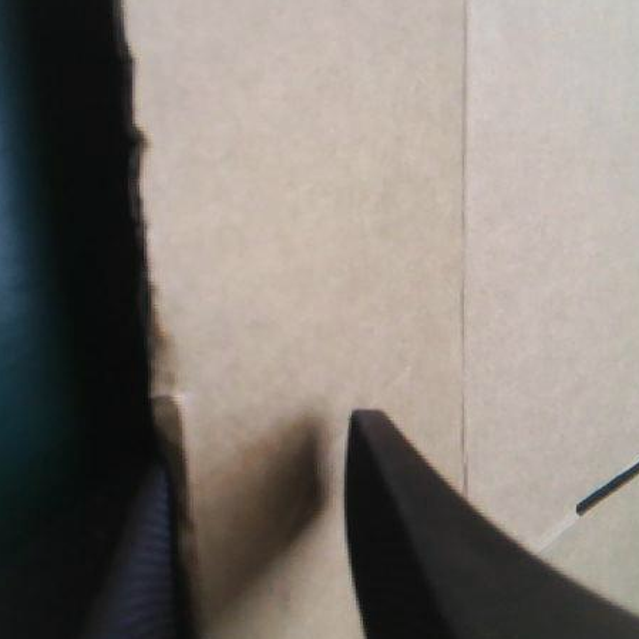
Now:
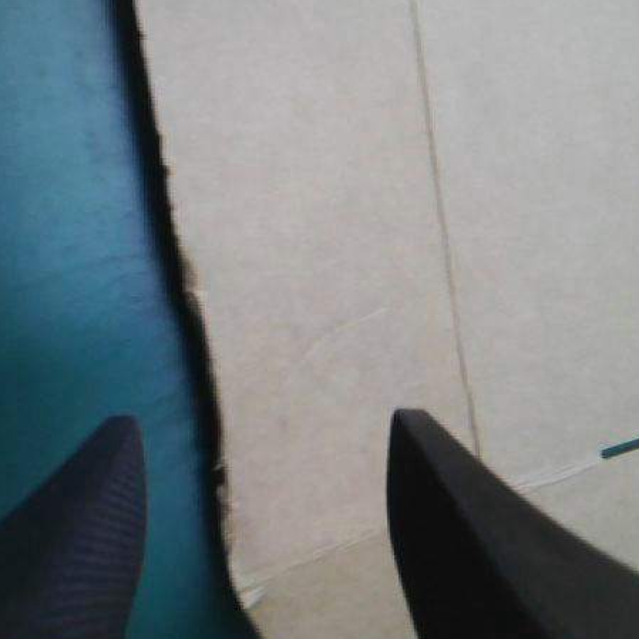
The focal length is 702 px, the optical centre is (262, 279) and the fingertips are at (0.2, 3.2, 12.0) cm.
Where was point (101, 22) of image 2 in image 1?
out of view
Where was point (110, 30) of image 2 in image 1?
out of view
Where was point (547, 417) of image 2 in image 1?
[534, 474]
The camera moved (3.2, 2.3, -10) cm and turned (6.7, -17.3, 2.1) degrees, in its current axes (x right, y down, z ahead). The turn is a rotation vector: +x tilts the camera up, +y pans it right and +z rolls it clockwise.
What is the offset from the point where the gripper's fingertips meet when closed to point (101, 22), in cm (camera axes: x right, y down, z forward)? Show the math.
Same point in image 1: out of view, so can't triangulate
Depth ≈ 20.5 cm
Right of the camera = (x − centre x) × depth / focal length = (101 − 262) × 20.5 / 702 = -4.7 cm
Down from the camera = (y − centre y) × depth / focal length = (22 − 279) × 20.5 / 702 = -7.5 cm
From the fingertips = (right, down, depth) − fingertips = (-4.7, -7.5, 20.5) − (0.2, 3.2, 12.0) = (-4.9, -10.7, 8.5) cm
Between the fingers? no
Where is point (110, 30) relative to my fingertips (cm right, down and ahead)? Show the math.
Same point in image 1: out of view, so can't triangulate
Depth ≈ 20.6 cm
Right of the camera = (x − centre x) × depth / focal length = (110 − 262) × 20.6 / 702 = -4.5 cm
Down from the camera = (y − centre y) × depth / focal length = (30 − 279) × 20.6 / 702 = -7.3 cm
From the fingertips = (right, down, depth) − fingertips = (-4.5, -7.3, 20.6) − (0.2, 3.2, 12.0) = (-4.7, -10.5, 8.6) cm
Between the fingers? no
